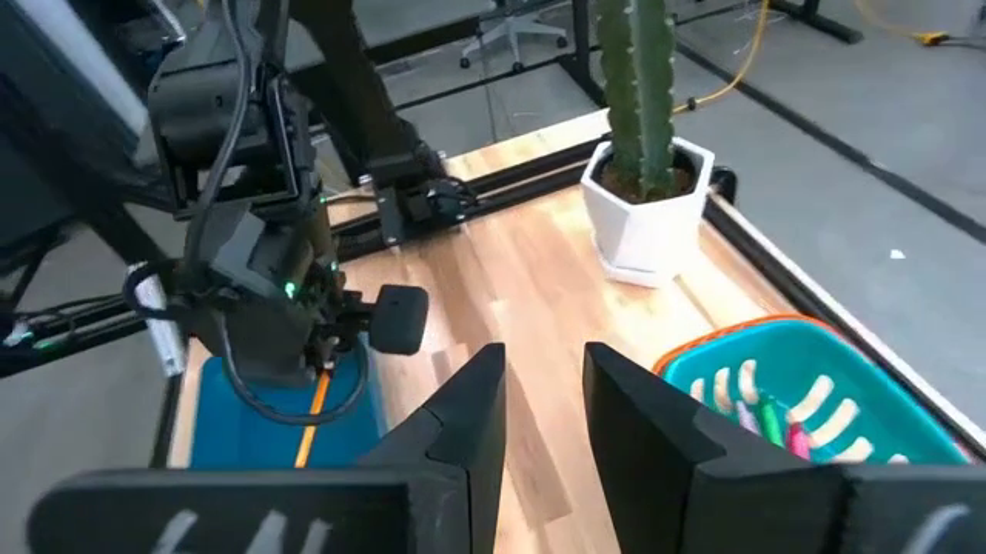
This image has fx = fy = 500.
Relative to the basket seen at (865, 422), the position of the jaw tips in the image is higher.
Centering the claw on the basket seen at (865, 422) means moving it 29.3cm right and 20.3cm down.
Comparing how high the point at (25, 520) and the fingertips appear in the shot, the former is lower.
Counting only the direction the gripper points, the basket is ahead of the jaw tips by 24.9cm.
